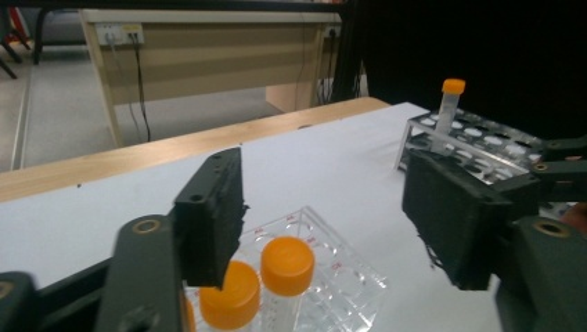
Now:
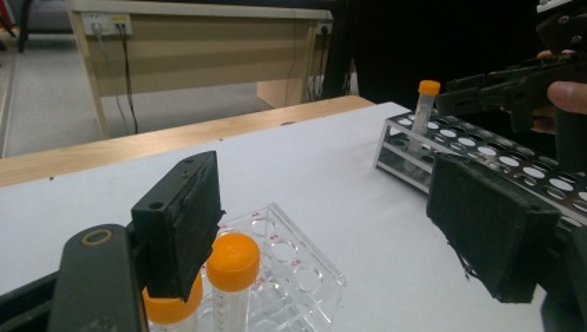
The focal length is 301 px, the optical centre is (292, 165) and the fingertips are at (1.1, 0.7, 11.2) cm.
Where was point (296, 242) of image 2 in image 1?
[334, 245]
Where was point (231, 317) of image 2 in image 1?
[282, 323]
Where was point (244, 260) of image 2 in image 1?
[299, 264]
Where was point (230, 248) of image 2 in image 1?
[285, 252]
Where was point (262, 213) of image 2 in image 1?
[296, 216]
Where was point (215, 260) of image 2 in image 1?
[270, 263]
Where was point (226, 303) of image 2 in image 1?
[280, 308]
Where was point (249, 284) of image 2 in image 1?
[305, 288]
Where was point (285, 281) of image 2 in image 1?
[321, 285]
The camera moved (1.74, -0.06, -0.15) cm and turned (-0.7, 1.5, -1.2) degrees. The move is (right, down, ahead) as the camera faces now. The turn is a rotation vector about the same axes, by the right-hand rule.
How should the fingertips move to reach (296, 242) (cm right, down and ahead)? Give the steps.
Match in image 1: (334, 245)
Lens distortion: small
Corrected for the turn = (334, 245) rotated by (0.7, -1.5, 1.2) degrees = (324, 242)
Shift in x = 324 - 296 = 28 px
Pixels from centre = 324 - 292 = 32 px
Depth = (focal length * move right - pixels from centre * move ahead) / shift = (301 * 1.74 - 32 * (-0.15)) / 28 = (523.74 - (-4.8)) / 28 = 528.54 / 28 = 18.9 cm
Right of the camera = (x - centre x) * depth / focal length = (296 - 292) * 18.9 / 301 = 0.3 cm
Down from the camera = (y - centre y) * depth / focal length = (242 - 165) * 18.9 / 301 = 4.8 cm
From the fingertips = (right, down, depth) - fingertips = (0.3, 4.8, 18.9) - (1.1, 0.7, 11.2) = (-0.8, 4.1, 7.7) cm
Between the fingers? no
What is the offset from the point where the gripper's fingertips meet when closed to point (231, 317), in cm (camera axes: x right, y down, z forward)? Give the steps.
Match in image 1: (282, 323)
Lens distortion: small
Corrected for the turn = (282, 323) rotated by (0.7, -1.5, 1.2) degrees = (271, 318)
Shift in x = 271 - 231 = 40 px
Pixels from centre = 271 - 292 = -21 px
Depth = (focal length * move right - pixels from centre * move ahead) / shift = (301 * 1.74 - (-21) * (-0.15)) / 40 = (523.74 - 3.15) / 40 = 520.59 / 40 = 13.0 cm
Right of the camera = (x - centre x) * depth / focal length = (231 - 292) * 13.0 / 301 = -2.6 cm
Down from the camera = (y - centre y) * depth / focal length = (317 - 165) * 13.0 / 301 = 6.6 cm
From the fingertips = (right, down, depth) - fingertips = (-2.6, 6.6, 13.0) - (1.1, 0.7, 11.2) = (-3.7, 5.9, 1.8) cm
Between the fingers? no
